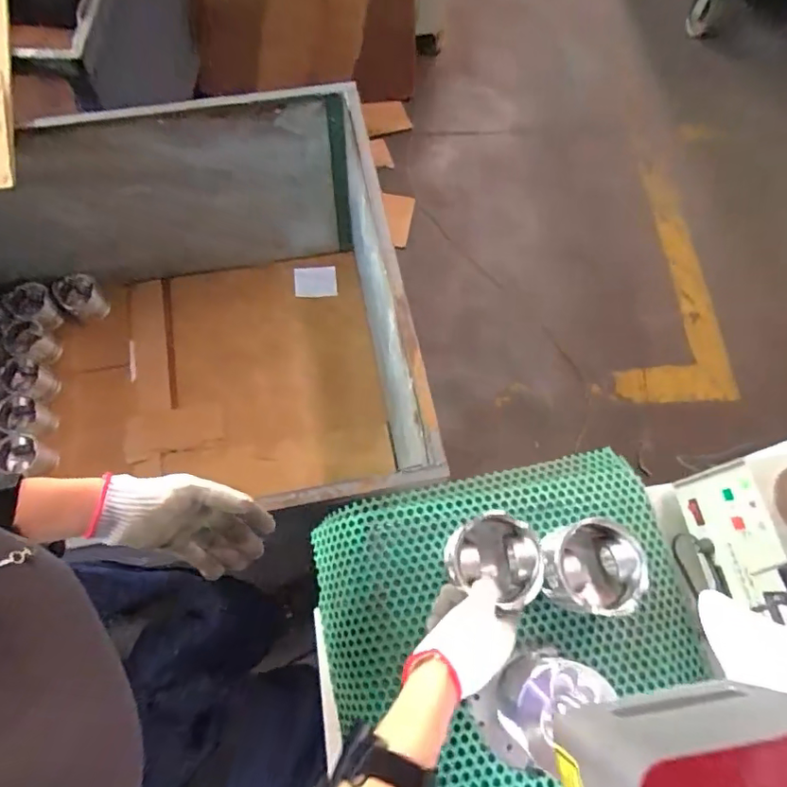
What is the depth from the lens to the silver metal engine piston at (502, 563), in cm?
56.4
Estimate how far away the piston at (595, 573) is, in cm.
56.4
